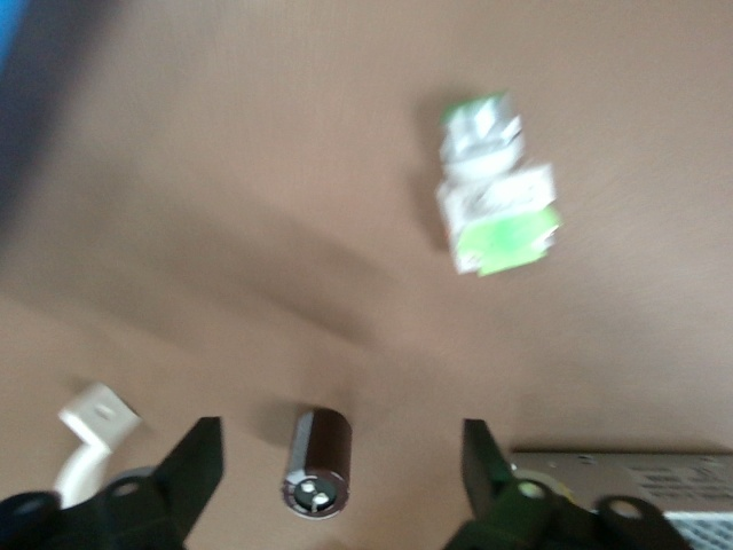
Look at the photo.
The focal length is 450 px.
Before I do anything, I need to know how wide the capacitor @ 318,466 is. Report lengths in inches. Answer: about 1.1 in
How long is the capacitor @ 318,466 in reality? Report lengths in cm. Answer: about 5.0 cm
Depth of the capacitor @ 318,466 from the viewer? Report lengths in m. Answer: about 0.191 m
